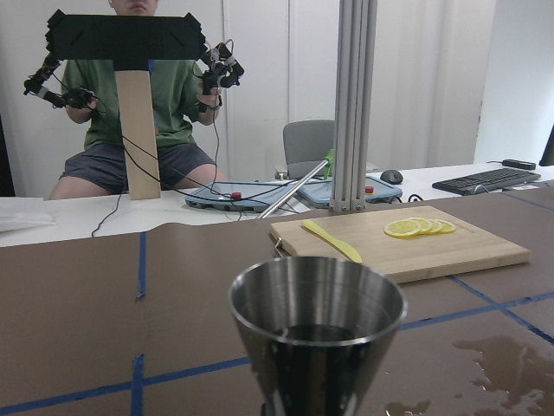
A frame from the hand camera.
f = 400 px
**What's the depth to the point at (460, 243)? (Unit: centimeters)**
About 61.1 cm

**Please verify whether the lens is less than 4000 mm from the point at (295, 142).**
Yep

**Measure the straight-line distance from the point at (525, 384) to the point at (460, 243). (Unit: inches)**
About 11.3 in

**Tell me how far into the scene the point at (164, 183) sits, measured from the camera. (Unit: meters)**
About 1.539 m

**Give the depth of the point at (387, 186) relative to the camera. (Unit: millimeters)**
About 1297 mm

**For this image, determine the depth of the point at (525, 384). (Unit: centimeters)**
About 35.0 cm

